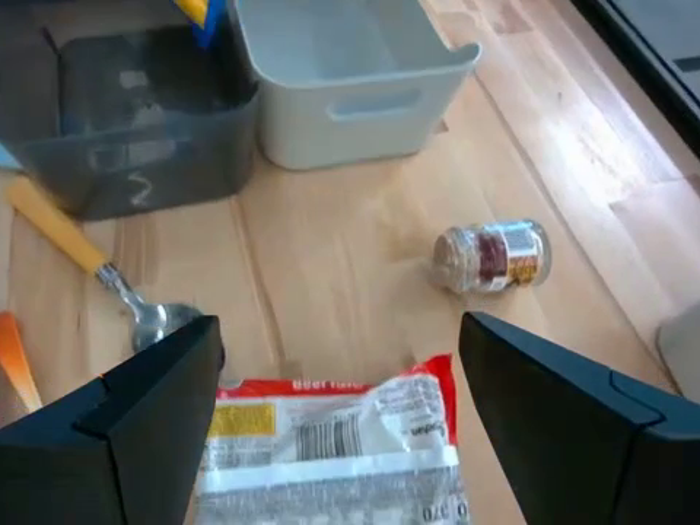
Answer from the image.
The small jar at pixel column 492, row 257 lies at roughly 26.4 centimetres from the camera.
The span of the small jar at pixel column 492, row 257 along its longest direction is 6.5 centimetres.
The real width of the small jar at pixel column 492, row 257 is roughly 3.8 centimetres.
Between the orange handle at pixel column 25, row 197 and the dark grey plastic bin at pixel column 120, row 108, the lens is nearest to the orange handle.
